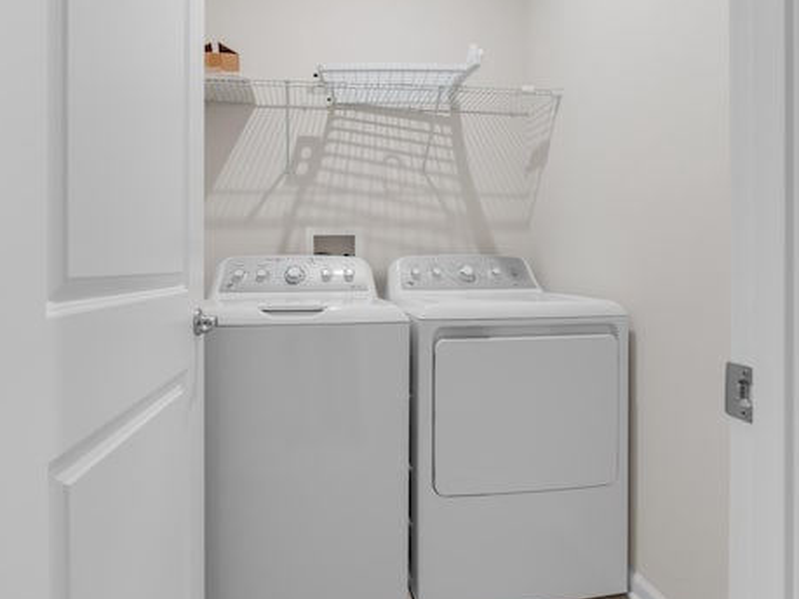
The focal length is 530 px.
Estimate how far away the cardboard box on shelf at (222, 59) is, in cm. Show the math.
Opposite edges: (204, 57), (240, 57)
Actual span ≈ 13.4 cm
Span in pixels = 240 - 204 = 36 px
Depth = focal length * actual span / span in pixels = 530 * 13.4 / 36 = 197.3 cm
